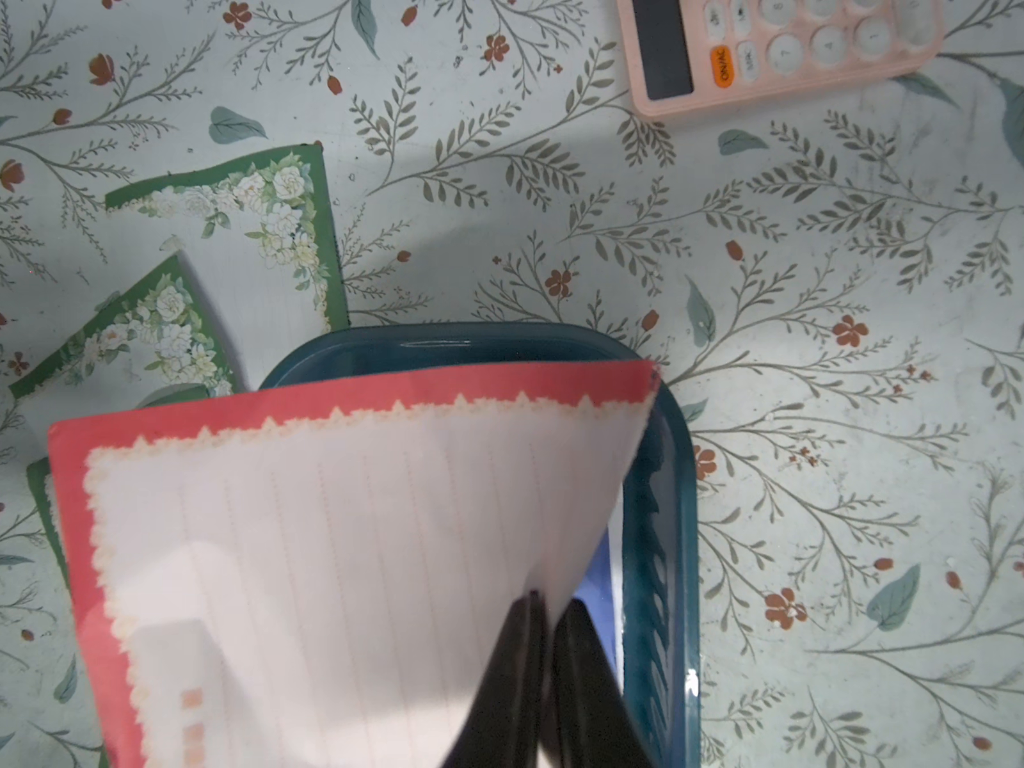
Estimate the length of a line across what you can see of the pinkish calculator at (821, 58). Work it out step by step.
Real span ≈ 13.7 cm
Edge pixels: (626, 58), (928, 58)
Span in pixels = 928 - 626 = 302 px
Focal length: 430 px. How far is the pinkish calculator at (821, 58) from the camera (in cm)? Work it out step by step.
Distance = focal length · real span / span in pixels = 430 · 13.7 / 302 = 19.5 cm
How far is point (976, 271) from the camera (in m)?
0.200
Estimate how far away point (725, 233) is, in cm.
20.8
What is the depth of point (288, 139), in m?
0.224
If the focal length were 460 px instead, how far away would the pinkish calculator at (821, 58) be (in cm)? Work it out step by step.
Distance = focal length · real span / span in pixels = 460 · 13.7 / 302 = 20.9 cm
